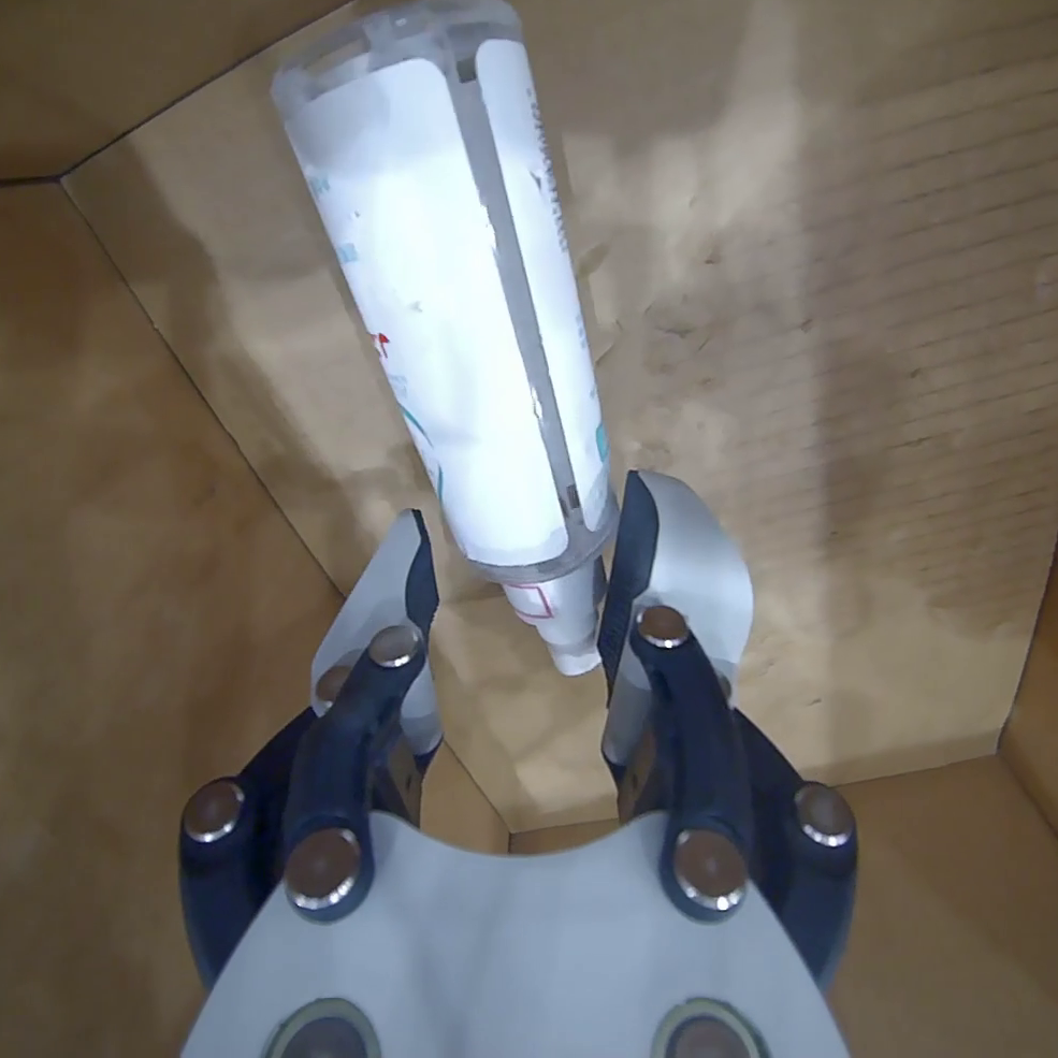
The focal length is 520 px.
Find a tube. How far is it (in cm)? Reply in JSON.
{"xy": [453, 330], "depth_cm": 7.7}
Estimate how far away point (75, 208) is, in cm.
10.8
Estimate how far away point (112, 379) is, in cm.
11.0
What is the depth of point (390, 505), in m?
0.15
